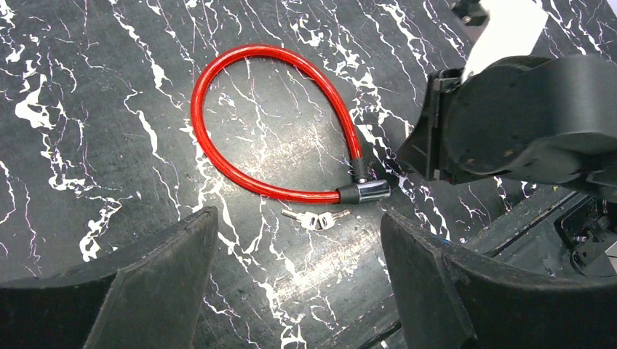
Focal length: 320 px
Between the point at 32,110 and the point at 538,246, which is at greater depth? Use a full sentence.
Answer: Of the point at 32,110 and the point at 538,246, the more remote from the camera is the point at 538,246.
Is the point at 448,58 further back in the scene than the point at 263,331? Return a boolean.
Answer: true
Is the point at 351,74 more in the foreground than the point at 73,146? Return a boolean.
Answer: false
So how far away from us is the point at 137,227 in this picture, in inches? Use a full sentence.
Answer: The range from the camera to the point at 137,227 is 12.4in.
